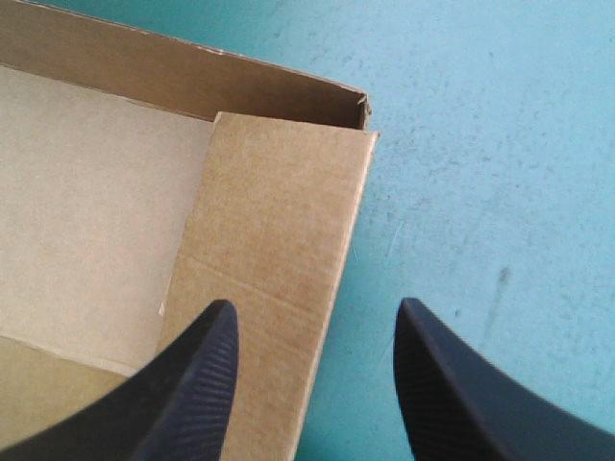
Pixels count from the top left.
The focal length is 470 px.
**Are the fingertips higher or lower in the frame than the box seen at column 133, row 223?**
lower

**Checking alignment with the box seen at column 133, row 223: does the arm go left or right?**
left

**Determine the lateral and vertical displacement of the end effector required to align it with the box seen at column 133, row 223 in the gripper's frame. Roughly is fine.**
left: 12 centimeters and down: 5 centimeters

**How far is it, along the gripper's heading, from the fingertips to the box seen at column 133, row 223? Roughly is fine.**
19 centimeters

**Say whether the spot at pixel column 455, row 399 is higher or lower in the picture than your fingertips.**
lower

